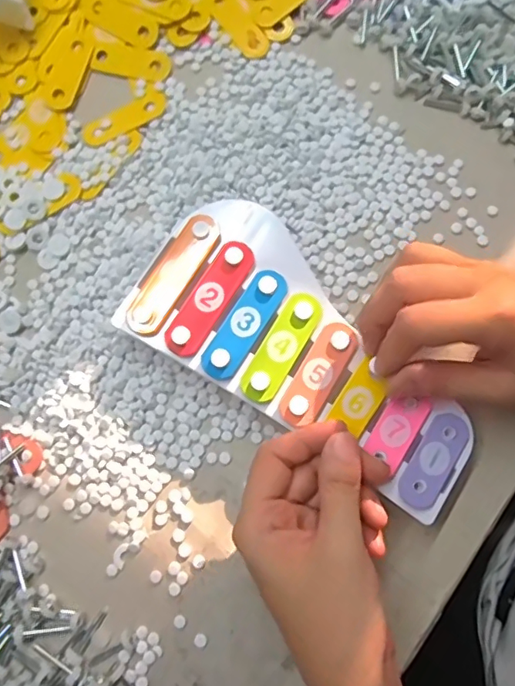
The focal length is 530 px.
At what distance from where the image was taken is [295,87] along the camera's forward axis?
392mm

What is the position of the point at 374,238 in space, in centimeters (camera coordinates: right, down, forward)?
(8.1, -7.2, 36.9)

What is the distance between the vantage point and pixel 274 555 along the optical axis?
0.863ft

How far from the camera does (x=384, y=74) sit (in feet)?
1.29

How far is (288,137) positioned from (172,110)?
0.292 feet

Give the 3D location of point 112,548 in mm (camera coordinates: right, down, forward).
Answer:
(-92, 130, 337)

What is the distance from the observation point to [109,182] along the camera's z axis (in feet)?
1.25

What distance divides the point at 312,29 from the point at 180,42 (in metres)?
0.10

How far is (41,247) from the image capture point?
37.4cm

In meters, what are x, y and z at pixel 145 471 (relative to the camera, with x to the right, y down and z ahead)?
(-0.073, 0.083, 0.345)

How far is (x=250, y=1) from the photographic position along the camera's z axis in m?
0.40

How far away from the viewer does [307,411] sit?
1.016ft

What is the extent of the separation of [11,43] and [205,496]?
14.17 inches

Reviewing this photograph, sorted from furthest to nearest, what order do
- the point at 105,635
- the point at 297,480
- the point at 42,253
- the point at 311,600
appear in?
1. the point at 42,253
2. the point at 105,635
3. the point at 297,480
4. the point at 311,600

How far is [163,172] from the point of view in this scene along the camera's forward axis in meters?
0.38

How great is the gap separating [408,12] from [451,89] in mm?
68

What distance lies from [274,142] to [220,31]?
3.88 inches

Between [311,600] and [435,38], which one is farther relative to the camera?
[435,38]

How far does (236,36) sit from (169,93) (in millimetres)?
66

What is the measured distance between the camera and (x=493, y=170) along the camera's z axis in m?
0.38

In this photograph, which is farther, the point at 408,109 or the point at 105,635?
the point at 408,109

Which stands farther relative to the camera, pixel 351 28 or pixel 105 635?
pixel 351 28

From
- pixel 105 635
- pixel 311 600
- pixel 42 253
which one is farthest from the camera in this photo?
pixel 42 253
